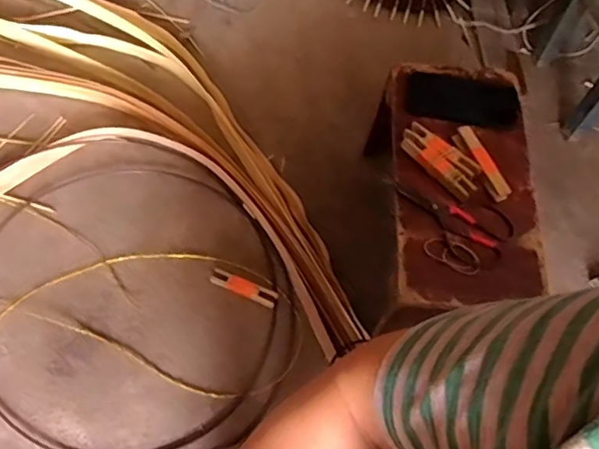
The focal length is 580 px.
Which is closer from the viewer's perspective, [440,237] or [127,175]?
[440,237]

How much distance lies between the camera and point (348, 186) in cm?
118.2

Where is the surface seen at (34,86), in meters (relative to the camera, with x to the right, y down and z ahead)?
(-0.562, -0.292, 1.210)

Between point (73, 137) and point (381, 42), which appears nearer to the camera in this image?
point (73, 137)

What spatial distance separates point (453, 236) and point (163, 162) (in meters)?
0.589

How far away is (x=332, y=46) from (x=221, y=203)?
1.672ft

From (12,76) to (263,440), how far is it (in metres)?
1.132

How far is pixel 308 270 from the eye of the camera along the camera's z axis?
40.12 inches

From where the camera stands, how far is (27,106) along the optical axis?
118.5 cm

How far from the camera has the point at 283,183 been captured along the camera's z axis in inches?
43.19

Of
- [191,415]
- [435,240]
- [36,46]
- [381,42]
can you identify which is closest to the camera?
[435,240]

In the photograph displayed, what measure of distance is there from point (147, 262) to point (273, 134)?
1.294 ft

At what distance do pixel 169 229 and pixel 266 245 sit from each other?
0.185 m

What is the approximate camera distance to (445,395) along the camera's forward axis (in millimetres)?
276

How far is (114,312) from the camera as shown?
3.208 feet

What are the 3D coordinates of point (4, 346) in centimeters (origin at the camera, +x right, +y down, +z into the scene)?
(-49.2, 20.3, 93.3)

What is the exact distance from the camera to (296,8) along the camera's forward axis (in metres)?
1.359

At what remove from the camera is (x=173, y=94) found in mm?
1240

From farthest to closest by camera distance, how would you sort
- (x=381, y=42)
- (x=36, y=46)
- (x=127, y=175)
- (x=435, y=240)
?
(x=381, y=42) > (x=36, y=46) > (x=127, y=175) > (x=435, y=240)

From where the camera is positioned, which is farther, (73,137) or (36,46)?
(36,46)

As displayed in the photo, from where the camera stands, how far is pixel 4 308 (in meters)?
0.977

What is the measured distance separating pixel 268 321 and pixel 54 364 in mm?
363

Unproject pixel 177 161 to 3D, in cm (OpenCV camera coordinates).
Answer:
(-23.9, -12.2, 112.6)
